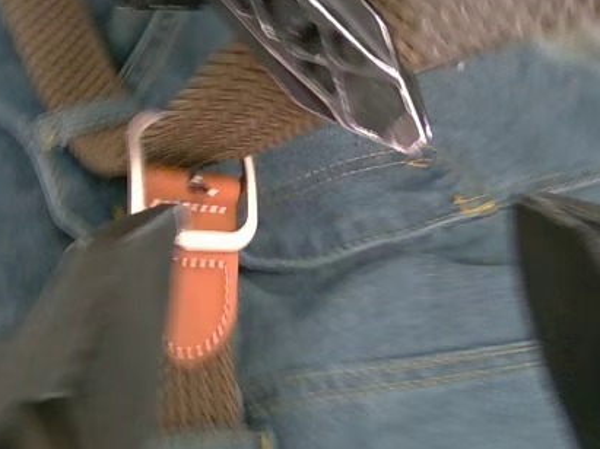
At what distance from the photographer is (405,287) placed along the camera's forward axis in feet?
0.685

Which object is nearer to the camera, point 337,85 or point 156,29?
point 337,85

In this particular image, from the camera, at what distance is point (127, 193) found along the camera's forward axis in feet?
0.672

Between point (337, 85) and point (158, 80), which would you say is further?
point (158, 80)

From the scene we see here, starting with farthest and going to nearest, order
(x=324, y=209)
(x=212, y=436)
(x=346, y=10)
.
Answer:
(x=324, y=209) → (x=212, y=436) → (x=346, y=10)

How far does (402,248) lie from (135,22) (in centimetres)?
14.5

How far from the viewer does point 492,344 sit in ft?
0.667

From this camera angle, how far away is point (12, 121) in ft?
0.682

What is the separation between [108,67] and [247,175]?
0.073m

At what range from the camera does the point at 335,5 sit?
109 mm

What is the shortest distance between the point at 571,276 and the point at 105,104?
0.593 ft

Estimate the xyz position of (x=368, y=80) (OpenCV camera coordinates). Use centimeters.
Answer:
(1.4, -2.9, 11.3)

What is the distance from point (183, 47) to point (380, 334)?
14.1 cm

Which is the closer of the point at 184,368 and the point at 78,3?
the point at 184,368

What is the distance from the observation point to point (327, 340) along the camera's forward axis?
0.646ft

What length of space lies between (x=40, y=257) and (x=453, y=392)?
0.145 metres

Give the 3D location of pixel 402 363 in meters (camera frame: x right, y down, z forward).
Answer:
(0.034, 0.047, 0.197)

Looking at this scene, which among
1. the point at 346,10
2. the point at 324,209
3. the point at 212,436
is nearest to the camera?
the point at 346,10

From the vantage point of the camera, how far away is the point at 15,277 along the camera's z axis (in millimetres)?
189

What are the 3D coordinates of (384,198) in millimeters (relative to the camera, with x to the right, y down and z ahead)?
(33, -10, 223)

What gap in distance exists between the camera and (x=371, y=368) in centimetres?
19.4

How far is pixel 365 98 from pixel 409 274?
108mm

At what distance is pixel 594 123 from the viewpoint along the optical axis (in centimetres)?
26.3
